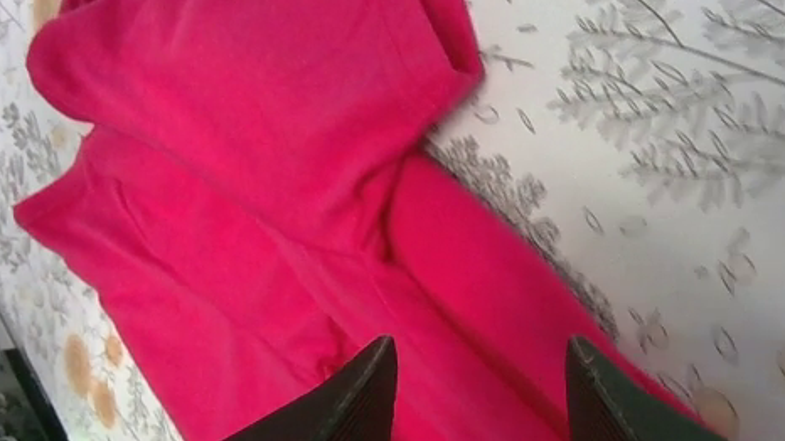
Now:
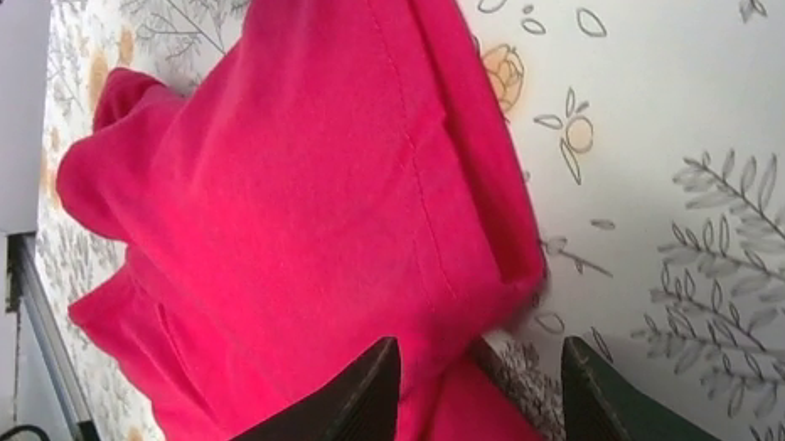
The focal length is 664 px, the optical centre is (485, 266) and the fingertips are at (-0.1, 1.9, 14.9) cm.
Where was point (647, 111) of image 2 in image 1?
out of view
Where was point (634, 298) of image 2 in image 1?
[549, 79]
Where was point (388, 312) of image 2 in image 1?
[356, 117]
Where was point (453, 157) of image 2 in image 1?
out of view
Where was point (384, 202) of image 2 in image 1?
[352, 39]
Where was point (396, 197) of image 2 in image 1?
[362, 33]
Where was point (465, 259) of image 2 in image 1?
[423, 62]
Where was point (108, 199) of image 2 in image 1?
[80, 74]
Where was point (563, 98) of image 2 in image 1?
out of view
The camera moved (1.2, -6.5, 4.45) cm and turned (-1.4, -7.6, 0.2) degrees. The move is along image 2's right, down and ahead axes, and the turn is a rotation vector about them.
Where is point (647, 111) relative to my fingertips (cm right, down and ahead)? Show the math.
In image 1: out of view, so can't triangulate
Depth ≈ 13.3 cm
Right of the camera = (x - centre x) * depth / focal length = (647 - 485) * 13.3 / 664 = 3.2 cm
Down from the camera = (y - centre y) * depth / focal length = (111 - 266) * 13.3 / 664 = -3.1 cm
From the fingertips = (right, down, depth) - fingertips = (3.2, -3.1, 13.3) - (-0.1, 1.9, 14.9) = (3.3, -5.0, -1.6) cm
Between the fingers? no
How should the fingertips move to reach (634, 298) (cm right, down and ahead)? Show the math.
In image 1: (549, 79)
Lens distortion: small
Without the rotation = (549, 79) rotated by (1.4, 7.6, -0.2) degrees = (640, 57)
Shift in y = 57 - 298 = -241 px
Pixels from centre = 57 - 266 = -209 px
Depth = (focal length * move down - pixels from centre * move ahead) / shift = (664 * (-6.5) - (-209) * 4.45) / (-241) = (-4316 - (-930.05)) / (-241) = -3385.95 / (-241) = 14.0 cm
Right of the camera = (x - centre x) * depth / focal length = (634 - 485) * 14.0 / 664 = 3.1 cm
Down from the camera = (y - centre y) * depth / focal length = (298 - 266) * 14.0 / 664 = 0.7 cm
From the fingertips = (right, down, depth) - fingertips = (3.1, 0.7, 14.0) - (-0.1, 1.9, 14.9) = (3.2, -1.2, -0.9) cm
Between the fingers? maybe
